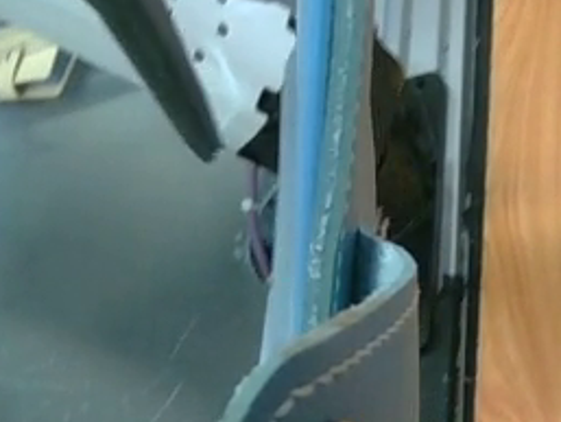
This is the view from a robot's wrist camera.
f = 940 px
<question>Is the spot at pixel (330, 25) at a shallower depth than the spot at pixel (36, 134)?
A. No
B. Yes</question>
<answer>B.</answer>
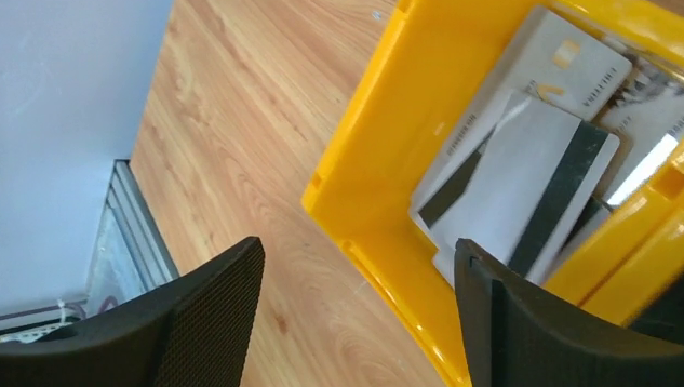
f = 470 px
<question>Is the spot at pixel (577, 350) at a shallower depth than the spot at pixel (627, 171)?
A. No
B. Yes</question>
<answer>B.</answer>
